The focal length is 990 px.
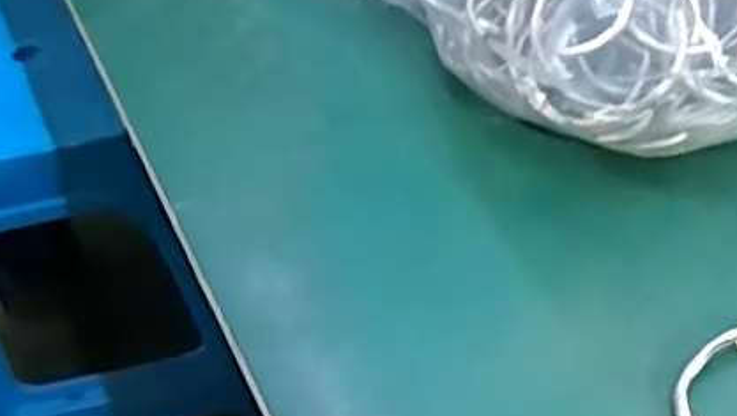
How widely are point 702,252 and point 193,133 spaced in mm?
235

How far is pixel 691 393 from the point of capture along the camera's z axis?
33.3 cm

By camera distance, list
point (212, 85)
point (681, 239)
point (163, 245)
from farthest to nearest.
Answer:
point (163, 245) → point (212, 85) → point (681, 239)

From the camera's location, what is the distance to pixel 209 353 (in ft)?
3.441

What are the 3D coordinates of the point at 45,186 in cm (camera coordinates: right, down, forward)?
(-27.6, -1.8, 89.8)

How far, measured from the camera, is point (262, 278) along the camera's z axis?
1.350ft

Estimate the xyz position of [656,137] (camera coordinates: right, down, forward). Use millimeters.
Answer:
(117, -29, 394)

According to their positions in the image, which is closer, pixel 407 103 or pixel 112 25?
pixel 407 103

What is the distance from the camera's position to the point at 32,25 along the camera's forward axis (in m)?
0.951

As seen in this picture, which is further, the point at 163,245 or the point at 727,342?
the point at 163,245

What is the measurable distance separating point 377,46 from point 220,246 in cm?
13.2

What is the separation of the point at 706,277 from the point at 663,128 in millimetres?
63

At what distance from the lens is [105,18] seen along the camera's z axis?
1.754ft

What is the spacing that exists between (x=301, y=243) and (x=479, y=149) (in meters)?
0.090

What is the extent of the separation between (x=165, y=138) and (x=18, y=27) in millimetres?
559

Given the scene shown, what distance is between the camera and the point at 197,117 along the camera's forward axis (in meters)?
0.479

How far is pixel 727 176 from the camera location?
41.2cm

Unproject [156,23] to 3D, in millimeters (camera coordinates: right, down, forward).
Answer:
(-108, -95, 529)

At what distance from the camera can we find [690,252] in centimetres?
38.1

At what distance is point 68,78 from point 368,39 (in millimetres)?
529

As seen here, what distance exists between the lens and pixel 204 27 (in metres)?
0.523

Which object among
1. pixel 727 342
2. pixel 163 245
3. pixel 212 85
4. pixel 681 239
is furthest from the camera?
pixel 163 245

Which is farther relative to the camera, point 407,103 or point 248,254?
point 407,103
